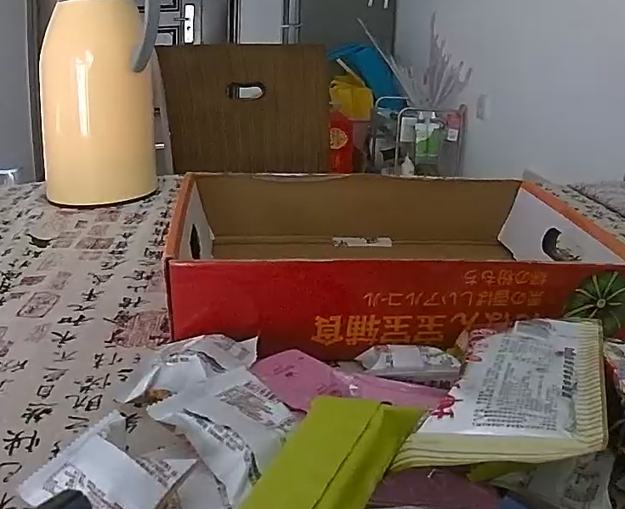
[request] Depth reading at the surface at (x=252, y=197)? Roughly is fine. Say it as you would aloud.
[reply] fifty-eight centimetres
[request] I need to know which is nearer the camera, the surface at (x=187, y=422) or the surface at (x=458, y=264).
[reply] the surface at (x=187, y=422)
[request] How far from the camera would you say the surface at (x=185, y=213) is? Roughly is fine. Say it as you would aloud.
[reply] forty-seven centimetres
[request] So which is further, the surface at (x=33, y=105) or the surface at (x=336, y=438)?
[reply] the surface at (x=33, y=105)
